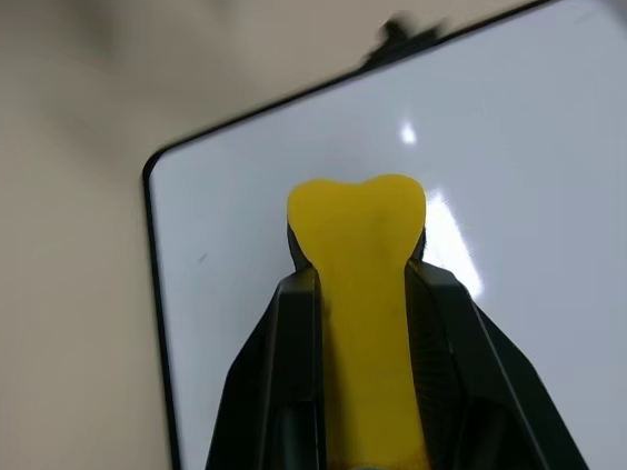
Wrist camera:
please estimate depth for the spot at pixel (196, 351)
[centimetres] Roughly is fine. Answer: Roughly 15 centimetres.
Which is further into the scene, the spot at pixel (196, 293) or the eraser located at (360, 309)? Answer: The spot at pixel (196, 293).
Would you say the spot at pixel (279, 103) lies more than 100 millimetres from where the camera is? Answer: Yes.
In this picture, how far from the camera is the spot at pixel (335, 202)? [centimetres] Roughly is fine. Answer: Roughly 11 centimetres.
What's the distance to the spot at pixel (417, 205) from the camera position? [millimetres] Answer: Roughly 108 millimetres.
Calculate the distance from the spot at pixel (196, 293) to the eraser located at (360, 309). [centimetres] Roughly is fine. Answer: Roughly 8 centimetres.
